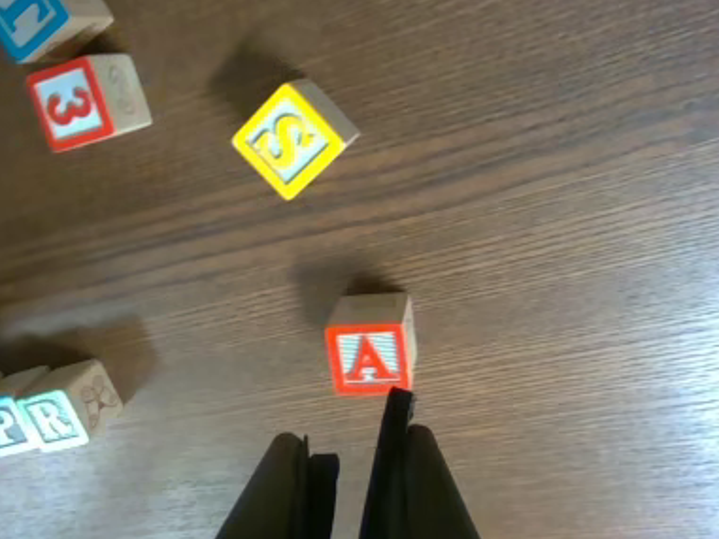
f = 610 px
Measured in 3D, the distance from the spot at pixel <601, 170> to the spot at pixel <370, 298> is 4 in.
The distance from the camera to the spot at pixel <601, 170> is 9 in.
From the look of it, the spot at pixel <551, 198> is 9 in from the camera.
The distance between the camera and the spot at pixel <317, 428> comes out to 11 in.
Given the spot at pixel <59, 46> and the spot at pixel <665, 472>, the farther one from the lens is the spot at pixel <665, 472>.
